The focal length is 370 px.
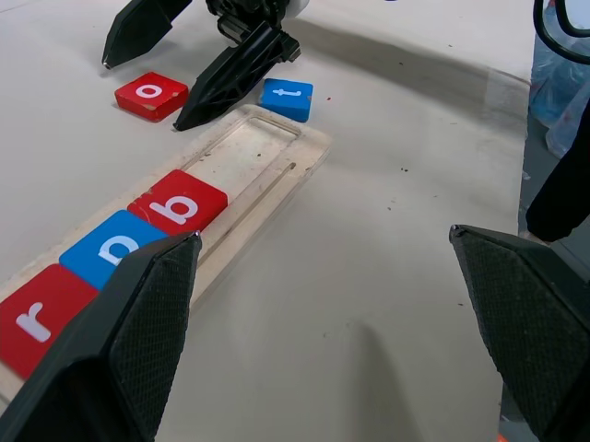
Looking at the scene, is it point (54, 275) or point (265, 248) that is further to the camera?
point (265, 248)

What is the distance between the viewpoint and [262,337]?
0.414ft

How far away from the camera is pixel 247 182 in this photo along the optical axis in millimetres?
175

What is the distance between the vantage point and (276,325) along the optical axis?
0.130m

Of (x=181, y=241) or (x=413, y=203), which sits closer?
(x=181, y=241)

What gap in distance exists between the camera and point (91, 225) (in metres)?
0.151

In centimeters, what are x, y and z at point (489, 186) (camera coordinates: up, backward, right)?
(1.8, -19.6, 10.3)

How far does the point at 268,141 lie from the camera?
19.9 centimetres

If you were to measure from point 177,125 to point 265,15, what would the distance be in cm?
8.4

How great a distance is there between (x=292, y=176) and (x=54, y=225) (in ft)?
0.351

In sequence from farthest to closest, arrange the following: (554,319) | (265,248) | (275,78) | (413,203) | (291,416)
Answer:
1. (275,78)
2. (413,203)
3. (265,248)
4. (291,416)
5. (554,319)

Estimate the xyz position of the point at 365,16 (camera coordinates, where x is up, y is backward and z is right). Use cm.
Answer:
(19.3, -34.1, 6.3)

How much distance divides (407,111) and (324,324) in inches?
6.42

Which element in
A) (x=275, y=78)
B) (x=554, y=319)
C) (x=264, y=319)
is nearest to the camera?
(x=554, y=319)

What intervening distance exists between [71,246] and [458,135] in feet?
0.709

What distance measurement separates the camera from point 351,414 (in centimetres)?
11.2

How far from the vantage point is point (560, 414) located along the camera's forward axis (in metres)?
0.062

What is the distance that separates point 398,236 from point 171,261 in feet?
0.361

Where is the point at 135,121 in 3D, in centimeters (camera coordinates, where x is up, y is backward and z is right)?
(5.5, -20.2, -9.0)

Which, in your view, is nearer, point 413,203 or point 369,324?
point 369,324

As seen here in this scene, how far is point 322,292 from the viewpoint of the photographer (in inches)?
5.54

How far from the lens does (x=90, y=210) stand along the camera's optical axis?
0.157 meters

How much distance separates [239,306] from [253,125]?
113 millimetres
